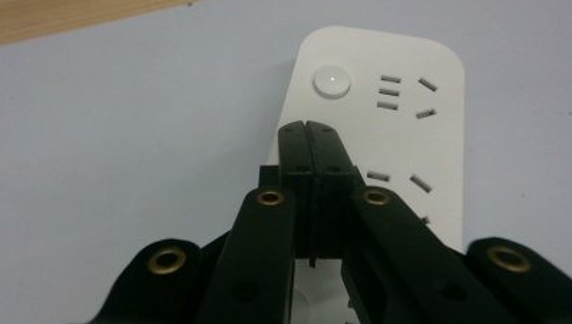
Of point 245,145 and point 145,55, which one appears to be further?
point 145,55

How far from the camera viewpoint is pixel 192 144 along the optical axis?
15.0cm

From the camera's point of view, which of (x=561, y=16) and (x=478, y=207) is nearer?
(x=478, y=207)

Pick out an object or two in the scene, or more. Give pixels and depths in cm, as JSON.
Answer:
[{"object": "round button", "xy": [331, 81], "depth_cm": 12.2}, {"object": "white power strip", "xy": [402, 115], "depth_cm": 11.7}]

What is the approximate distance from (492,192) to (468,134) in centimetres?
3.0

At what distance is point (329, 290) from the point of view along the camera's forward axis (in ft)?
0.29

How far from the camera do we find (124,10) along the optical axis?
216mm

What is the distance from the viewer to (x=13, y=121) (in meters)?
0.16

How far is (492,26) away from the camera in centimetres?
17.6

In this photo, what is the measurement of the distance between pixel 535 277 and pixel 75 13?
280mm

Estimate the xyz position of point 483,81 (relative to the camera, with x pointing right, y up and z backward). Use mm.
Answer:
(102, 42, -161)

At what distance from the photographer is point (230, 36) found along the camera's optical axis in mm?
178

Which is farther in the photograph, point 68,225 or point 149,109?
point 149,109

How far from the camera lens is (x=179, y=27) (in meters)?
0.18

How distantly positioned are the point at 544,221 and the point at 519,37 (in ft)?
0.34

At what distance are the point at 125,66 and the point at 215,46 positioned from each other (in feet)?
0.17

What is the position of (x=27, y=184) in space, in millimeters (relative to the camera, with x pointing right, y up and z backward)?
(-121, -10, -144)

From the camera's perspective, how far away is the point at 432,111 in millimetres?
118
